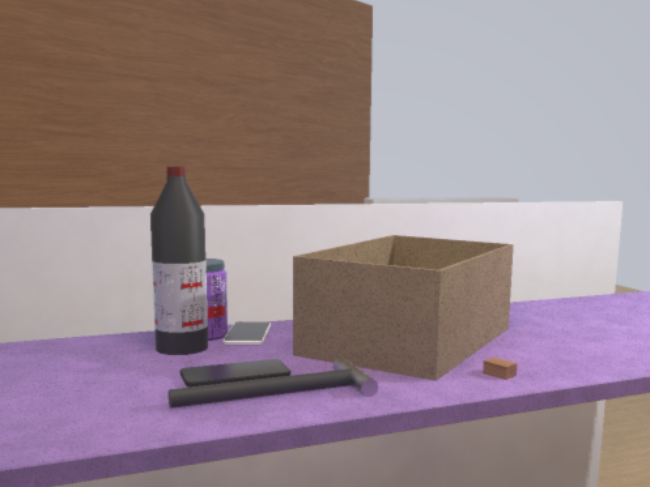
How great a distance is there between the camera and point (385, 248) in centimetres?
144.0

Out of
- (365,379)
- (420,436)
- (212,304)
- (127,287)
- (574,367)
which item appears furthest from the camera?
(420,436)

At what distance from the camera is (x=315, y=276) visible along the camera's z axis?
3.742ft

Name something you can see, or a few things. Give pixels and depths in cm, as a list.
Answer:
- block (500, 368): 105.8 cm
- bottle (179, 268): 116.5 cm
- phone (247, 333): 129.5 cm

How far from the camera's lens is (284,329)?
1358 millimetres

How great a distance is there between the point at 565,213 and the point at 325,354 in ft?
3.679

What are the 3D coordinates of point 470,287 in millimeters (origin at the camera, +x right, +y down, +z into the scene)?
(240, 73, 1148)

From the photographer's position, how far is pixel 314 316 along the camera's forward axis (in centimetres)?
115.0

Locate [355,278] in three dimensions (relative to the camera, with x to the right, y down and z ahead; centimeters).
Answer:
(4.7, 5.6, 110.3)

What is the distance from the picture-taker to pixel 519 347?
1.232 metres

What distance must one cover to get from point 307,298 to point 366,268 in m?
0.124

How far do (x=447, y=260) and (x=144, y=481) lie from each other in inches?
35.14

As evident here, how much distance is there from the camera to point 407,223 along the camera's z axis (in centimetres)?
181.5

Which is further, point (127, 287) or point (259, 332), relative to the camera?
point (127, 287)

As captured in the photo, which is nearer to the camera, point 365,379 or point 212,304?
point 365,379

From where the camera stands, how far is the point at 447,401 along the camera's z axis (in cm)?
95.8

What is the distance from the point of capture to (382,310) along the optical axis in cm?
108.3

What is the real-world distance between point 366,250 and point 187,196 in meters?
0.374
